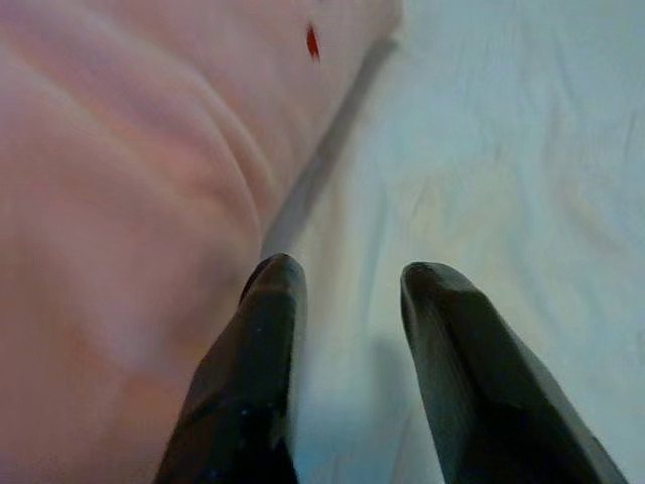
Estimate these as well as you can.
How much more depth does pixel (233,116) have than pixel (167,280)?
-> 3 centimetres
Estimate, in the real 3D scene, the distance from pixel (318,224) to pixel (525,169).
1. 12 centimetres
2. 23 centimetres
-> 1. 12 centimetres
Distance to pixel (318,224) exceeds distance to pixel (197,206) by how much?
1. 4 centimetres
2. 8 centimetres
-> 2. 8 centimetres
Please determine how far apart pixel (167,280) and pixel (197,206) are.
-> 2 centimetres
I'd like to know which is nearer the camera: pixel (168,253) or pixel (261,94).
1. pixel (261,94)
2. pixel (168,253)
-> 2. pixel (168,253)
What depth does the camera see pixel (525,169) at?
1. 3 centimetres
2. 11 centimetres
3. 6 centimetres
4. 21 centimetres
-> 4. 21 centimetres
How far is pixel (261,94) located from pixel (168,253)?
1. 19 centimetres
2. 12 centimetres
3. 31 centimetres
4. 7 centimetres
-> 4. 7 centimetres
